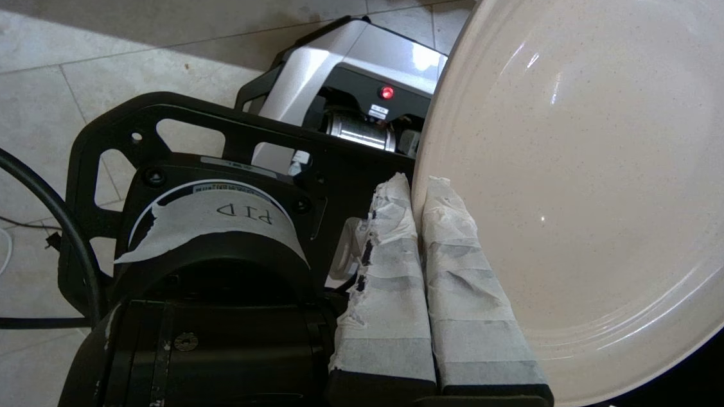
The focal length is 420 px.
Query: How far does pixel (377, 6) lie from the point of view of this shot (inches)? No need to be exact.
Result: Somewhere near 43 in.
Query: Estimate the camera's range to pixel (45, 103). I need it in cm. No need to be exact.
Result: Roughly 96 cm.
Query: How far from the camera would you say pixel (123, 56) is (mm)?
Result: About 971 mm from the camera.
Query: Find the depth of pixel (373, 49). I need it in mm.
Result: Depth: 876 mm.
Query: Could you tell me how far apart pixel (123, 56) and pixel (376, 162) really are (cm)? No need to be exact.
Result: Roughly 94 cm.
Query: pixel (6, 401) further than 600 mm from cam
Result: yes
